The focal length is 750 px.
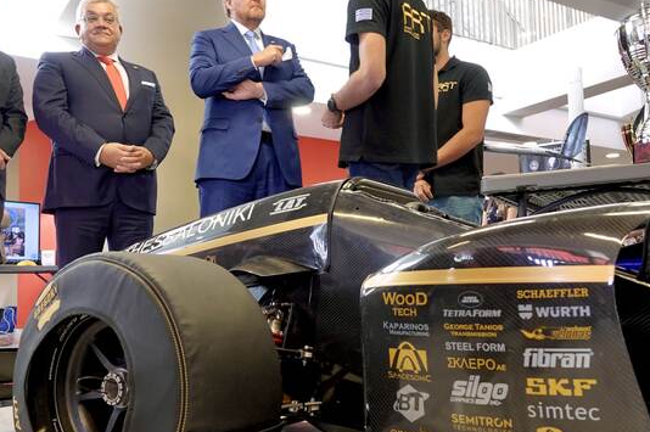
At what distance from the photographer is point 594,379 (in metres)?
1.12

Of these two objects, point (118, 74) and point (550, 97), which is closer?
point (118, 74)

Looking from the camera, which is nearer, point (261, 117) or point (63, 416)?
point (63, 416)

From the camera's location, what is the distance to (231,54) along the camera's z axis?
310 centimetres

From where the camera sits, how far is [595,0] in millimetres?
8613

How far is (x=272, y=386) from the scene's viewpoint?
60.7 inches

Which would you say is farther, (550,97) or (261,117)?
(550,97)

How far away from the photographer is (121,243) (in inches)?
120

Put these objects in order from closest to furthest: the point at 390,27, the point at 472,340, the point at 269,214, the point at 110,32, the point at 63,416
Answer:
the point at 472,340 → the point at 63,416 → the point at 269,214 → the point at 390,27 → the point at 110,32

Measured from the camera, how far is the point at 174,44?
5050mm

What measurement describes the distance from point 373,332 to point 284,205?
2.23ft

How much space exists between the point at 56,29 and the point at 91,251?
7.10 meters

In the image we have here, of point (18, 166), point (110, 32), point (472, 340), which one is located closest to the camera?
point (472, 340)

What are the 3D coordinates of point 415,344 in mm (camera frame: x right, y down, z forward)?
(162, 230, 1335)

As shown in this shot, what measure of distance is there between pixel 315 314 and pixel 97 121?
169cm

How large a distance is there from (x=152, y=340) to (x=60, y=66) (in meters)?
2.07

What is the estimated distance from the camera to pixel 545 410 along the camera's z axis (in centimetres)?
116

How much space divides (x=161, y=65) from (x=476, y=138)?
2547 mm

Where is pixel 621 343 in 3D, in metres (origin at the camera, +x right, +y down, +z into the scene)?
(0.44, 0.19, 1.10)

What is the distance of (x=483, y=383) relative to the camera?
123cm

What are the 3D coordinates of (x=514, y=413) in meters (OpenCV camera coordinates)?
(0.30, 0.31, 1.19)

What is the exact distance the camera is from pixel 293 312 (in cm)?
193

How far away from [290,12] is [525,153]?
7851 mm
